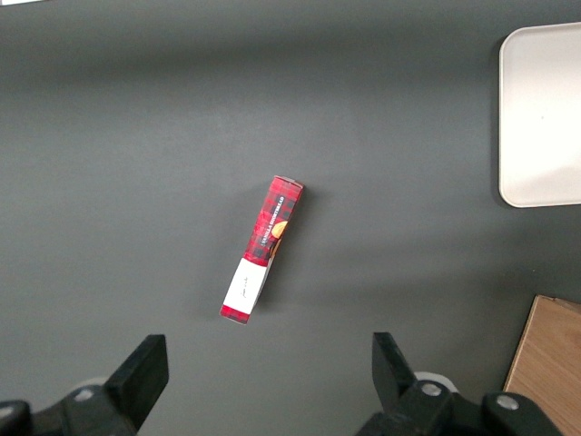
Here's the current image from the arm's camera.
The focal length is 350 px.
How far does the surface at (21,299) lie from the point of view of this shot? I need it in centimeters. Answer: The range from the camera to the surface at (21,299) is 57.9 centimeters.
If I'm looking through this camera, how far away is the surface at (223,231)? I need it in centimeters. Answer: The distance from the camera to the surface at (223,231) is 55.9 centimeters.
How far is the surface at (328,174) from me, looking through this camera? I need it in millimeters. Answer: The z-distance from the camera to the surface at (328,174) is 543 millimeters.
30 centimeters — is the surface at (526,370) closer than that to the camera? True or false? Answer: false
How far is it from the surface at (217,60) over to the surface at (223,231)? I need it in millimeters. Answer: The segment joining the surface at (217,60) and the surface at (223,231) has a length of 259 millimeters.
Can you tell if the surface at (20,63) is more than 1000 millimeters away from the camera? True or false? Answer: false
